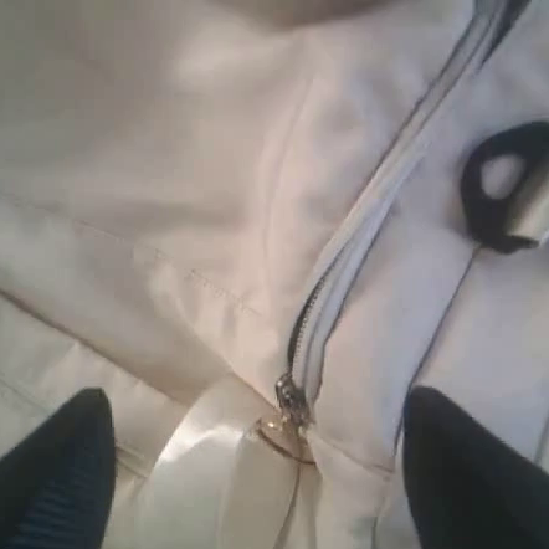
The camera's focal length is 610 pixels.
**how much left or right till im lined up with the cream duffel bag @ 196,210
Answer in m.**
Best guess: 0.027 m to the left.

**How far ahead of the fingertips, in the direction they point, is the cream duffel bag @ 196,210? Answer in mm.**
The cream duffel bag @ 196,210 is 191 mm ahead.

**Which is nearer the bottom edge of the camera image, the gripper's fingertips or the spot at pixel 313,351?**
The gripper's fingertips are closer to the bottom edge than the spot at pixel 313,351.

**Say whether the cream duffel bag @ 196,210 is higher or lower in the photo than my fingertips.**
In the photo, the cream duffel bag @ 196,210 appears higher than the fingertips.

